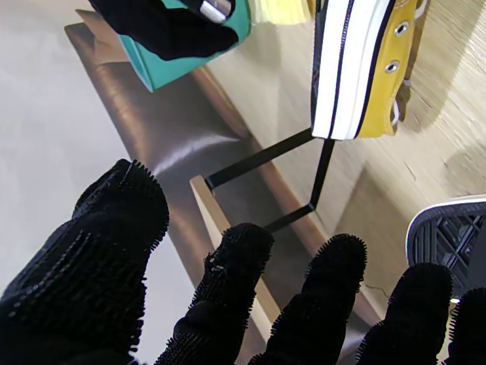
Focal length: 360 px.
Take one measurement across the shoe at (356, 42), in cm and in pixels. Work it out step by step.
Real span ≈ 5.5 cm
Opposite edges: (316, 40), (411, 46)
Span in pixels = sqrt((411 - 316)^2 + (46 - 40)^2) = 95 px
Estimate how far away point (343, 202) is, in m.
0.436
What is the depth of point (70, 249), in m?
0.066
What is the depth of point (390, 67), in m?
0.217
